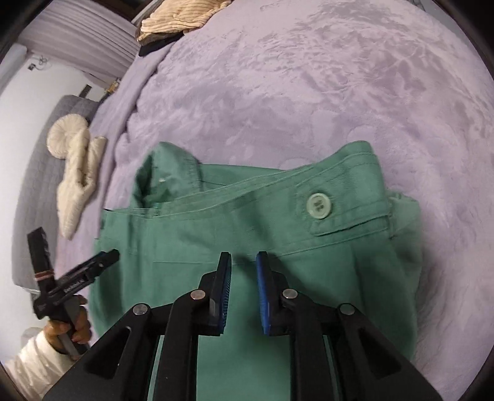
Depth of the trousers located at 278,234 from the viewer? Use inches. I'd estimate 5.5 inches.
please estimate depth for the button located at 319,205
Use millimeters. 125 millimeters from the camera.
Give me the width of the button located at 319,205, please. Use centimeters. My estimate is 1.9 centimeters.
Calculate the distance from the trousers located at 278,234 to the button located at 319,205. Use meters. approx 0.038 meters
